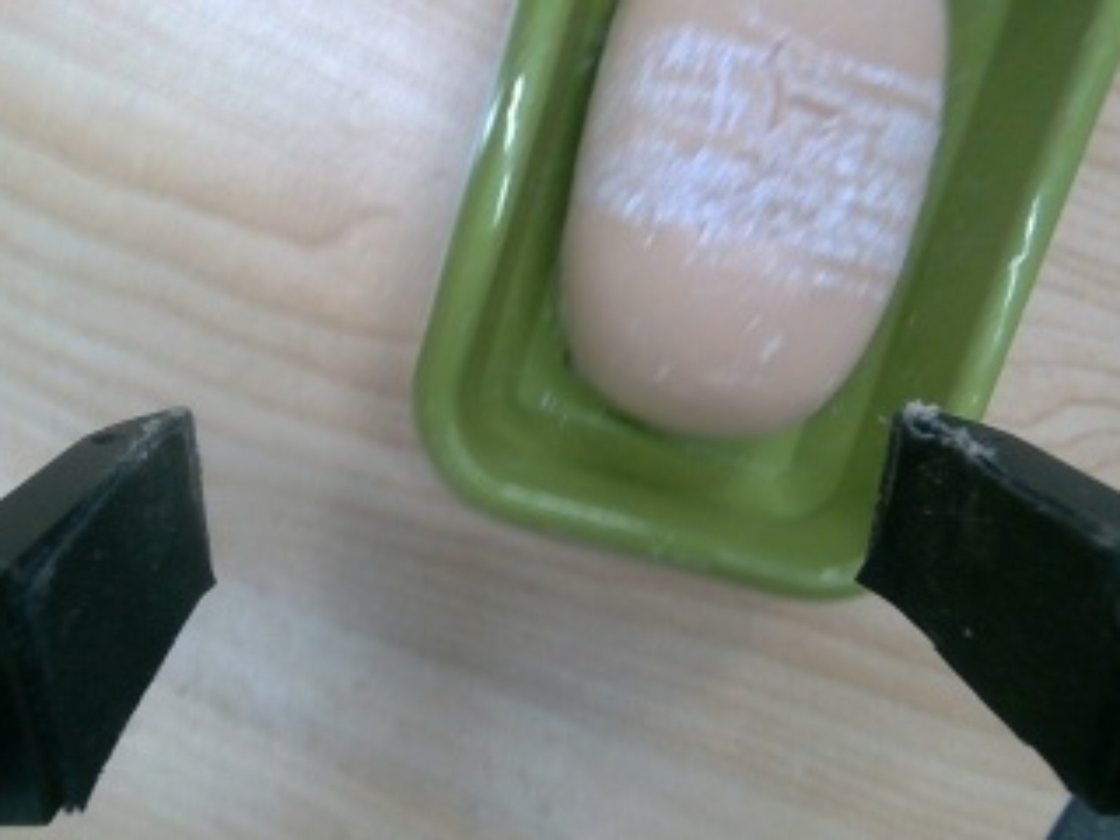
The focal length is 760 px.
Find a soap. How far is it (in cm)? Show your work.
Pixel: (761, 120)
Edges: (575, 183), (911, 231)
Span in the image = √((911 − 575)² + (231 − 183)²) = 339 px
Real span ≈ 5.4 cm
Depth = focal length × real span / span in the image = 760 × 5.4 / 339 = 12.1 cm
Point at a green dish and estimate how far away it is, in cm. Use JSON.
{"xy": [792, 516], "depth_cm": 15.0}
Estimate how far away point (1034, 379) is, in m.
0.162
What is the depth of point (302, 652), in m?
0.169
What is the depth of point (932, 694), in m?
0.172
